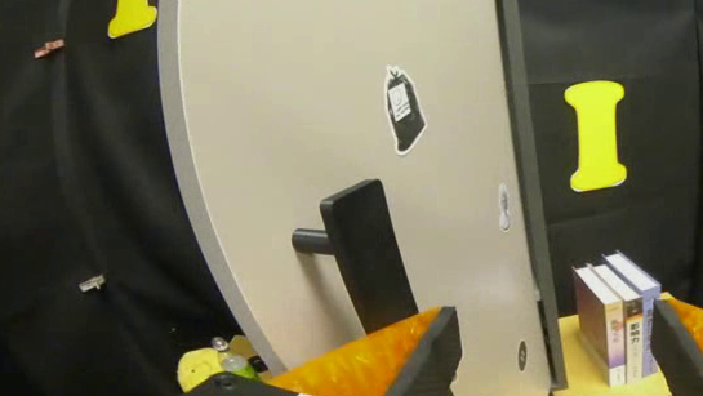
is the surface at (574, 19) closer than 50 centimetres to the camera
No

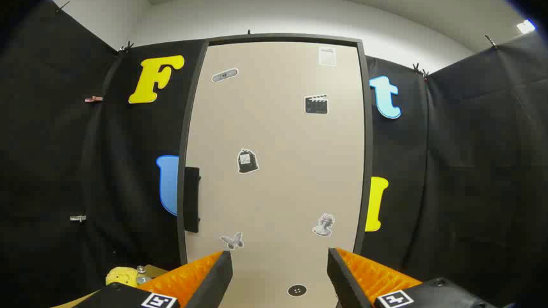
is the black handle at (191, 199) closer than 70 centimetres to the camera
Yes

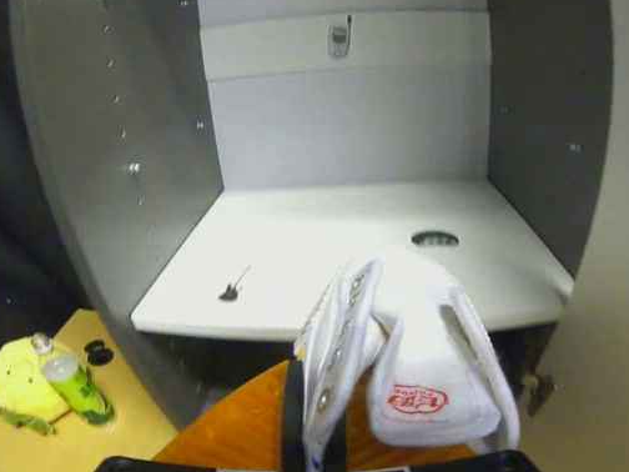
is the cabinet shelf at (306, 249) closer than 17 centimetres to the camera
No

